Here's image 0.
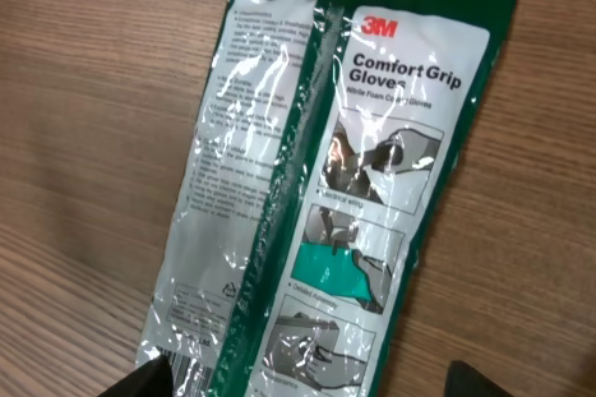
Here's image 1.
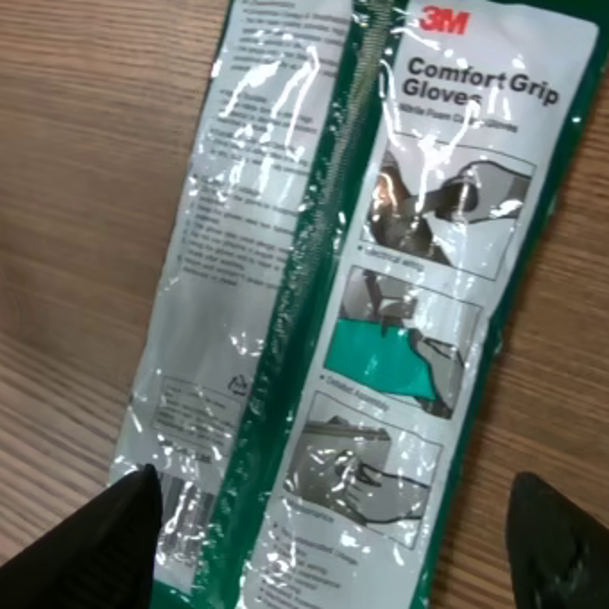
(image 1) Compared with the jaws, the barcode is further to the left in the image.
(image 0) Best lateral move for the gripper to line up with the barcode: left.
